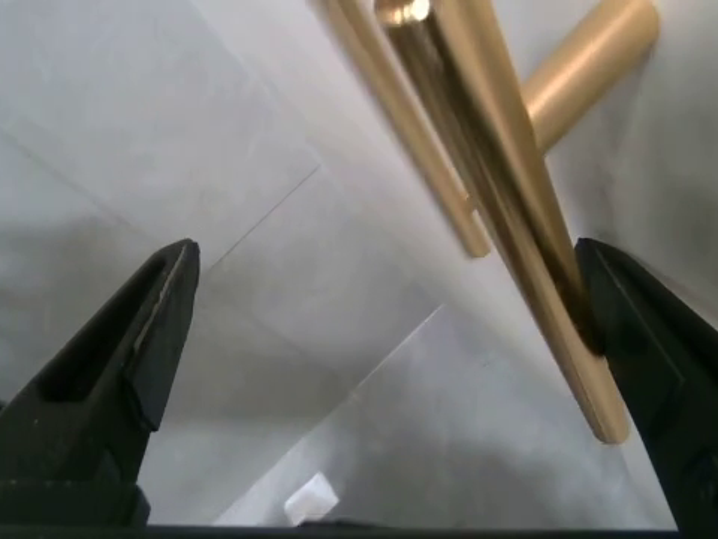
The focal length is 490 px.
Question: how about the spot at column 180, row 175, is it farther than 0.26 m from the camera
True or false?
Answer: true

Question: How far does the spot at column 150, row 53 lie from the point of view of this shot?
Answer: 0.457 m

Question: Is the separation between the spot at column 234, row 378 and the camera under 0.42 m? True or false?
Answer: false

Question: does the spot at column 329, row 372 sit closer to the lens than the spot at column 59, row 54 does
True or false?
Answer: false

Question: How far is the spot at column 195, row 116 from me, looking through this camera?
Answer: 0.507 m

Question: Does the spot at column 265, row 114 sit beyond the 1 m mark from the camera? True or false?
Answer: false

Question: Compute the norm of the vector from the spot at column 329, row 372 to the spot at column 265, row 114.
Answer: 0.450 m

